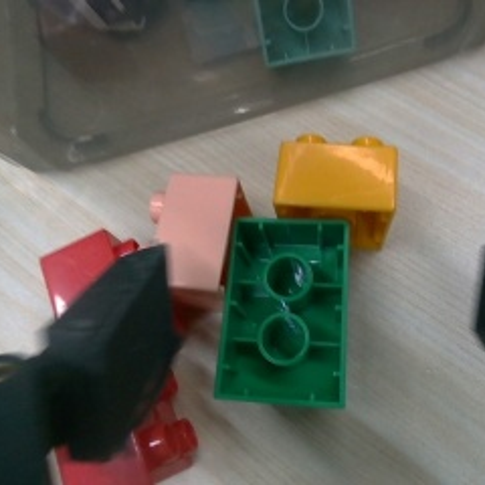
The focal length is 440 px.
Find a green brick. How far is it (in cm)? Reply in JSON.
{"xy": [281, 352], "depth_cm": 11.4}
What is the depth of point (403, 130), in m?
0.154
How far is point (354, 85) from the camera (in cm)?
15.9
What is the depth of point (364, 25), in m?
0.129
